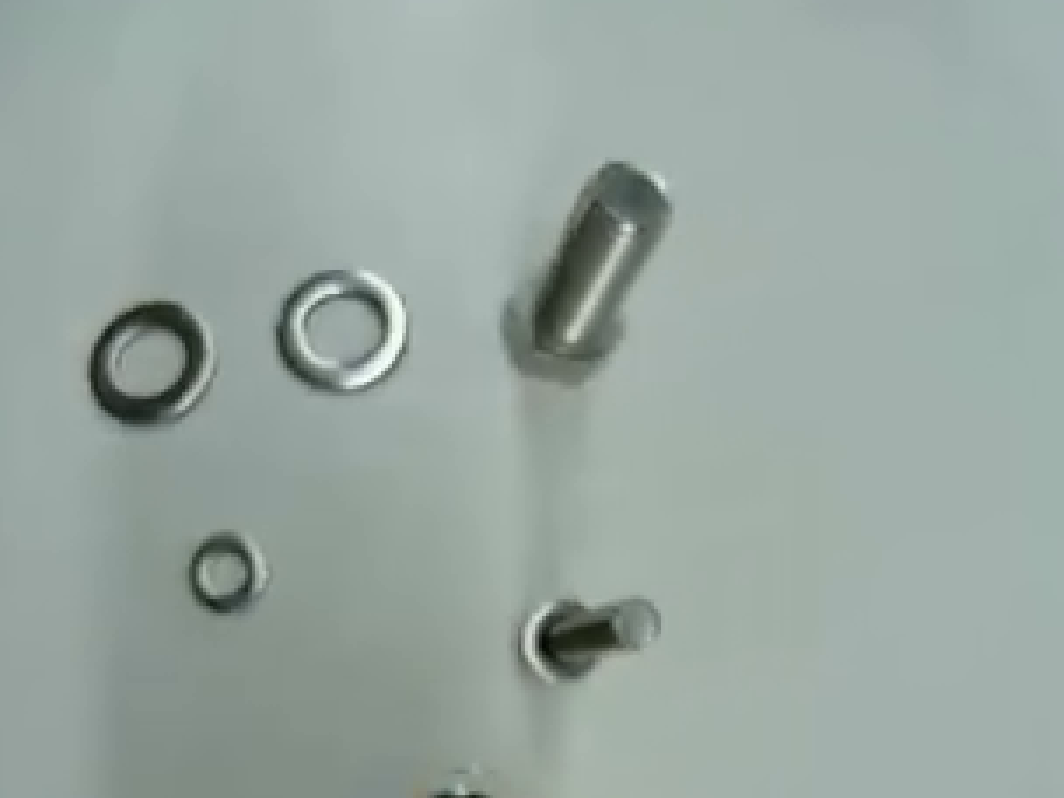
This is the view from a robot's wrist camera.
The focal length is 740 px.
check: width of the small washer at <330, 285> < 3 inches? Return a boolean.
True
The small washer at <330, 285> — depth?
I'd estimate 7.9 inches.
